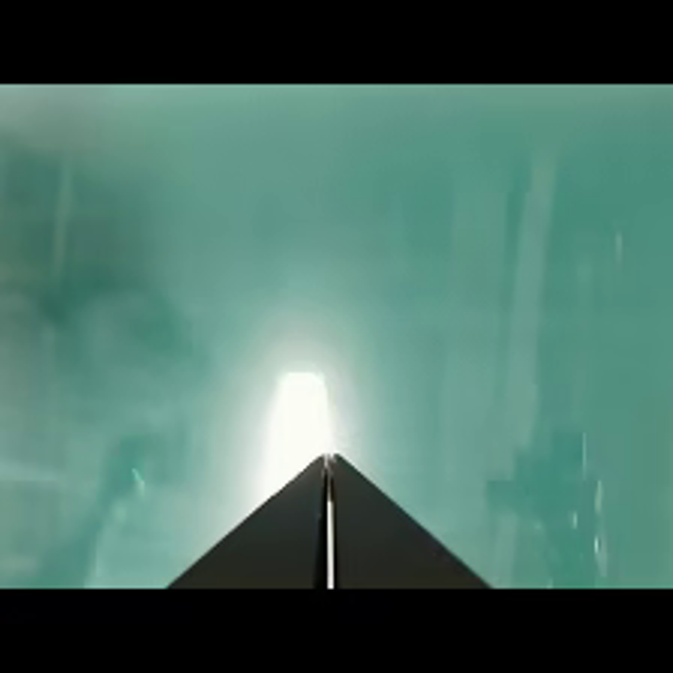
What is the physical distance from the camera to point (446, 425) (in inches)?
16.09

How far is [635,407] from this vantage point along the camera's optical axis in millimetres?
399

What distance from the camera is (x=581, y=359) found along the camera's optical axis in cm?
40.3

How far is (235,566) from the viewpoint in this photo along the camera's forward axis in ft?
0.360

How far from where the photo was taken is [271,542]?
0.392 ft

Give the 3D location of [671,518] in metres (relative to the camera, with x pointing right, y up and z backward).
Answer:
(0.215, -0.082, -0.393)

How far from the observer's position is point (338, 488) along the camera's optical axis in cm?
14.9

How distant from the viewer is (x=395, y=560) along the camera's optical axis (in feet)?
0.384

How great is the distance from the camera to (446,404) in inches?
16.11

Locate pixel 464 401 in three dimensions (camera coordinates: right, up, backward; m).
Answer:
(0.102, -0.016, -0.408)

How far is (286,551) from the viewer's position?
0.116 meters
